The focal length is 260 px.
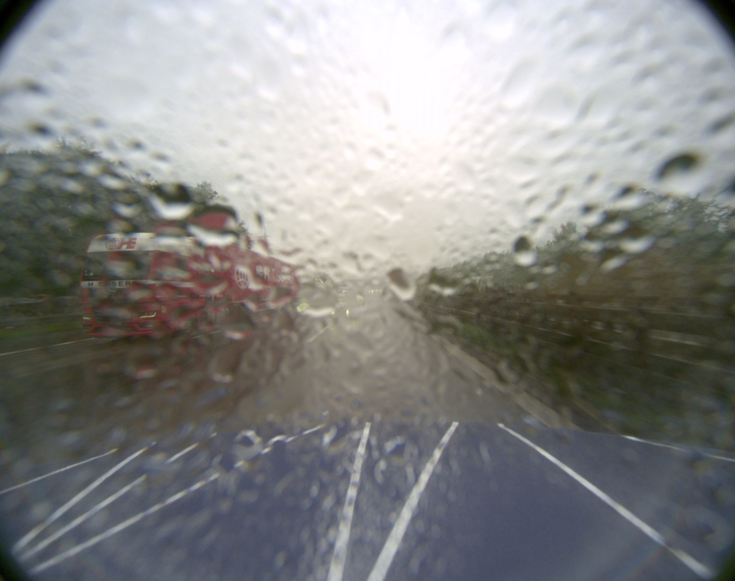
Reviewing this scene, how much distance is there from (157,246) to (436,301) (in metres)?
11.2

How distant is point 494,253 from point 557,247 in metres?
29.9

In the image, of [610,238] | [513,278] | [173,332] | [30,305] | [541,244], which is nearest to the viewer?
[173,332]

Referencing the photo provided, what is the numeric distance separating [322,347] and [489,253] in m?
78.4

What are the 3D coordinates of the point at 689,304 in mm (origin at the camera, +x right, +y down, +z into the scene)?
(4359, 154, 3509)

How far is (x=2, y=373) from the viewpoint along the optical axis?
5948 millimetres

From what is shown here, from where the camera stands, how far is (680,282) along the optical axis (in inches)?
130

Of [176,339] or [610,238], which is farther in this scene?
[610,238]

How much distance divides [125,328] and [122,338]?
34 centimetres

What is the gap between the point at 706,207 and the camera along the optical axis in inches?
939

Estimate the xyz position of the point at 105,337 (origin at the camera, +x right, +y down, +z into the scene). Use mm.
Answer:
(-8564, 1418, 8390)

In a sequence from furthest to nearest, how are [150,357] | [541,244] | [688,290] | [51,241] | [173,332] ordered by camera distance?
[541,244] → [51,241] → [173,332] → [150,357] → [688,290]

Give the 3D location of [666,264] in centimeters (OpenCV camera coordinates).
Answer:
(445, -43, 386)

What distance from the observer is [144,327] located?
8.40 meters

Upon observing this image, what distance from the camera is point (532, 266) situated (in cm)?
4984

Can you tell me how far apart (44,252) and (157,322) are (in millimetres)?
23722

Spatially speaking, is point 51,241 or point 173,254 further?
point 51,241

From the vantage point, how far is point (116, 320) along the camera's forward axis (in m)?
8.32

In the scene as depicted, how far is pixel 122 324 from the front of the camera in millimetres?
8348

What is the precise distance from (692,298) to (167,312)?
1254 centimetres

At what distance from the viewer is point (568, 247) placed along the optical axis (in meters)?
39.7

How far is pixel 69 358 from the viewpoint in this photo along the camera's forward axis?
7225mm

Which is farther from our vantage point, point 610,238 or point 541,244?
point 541,244
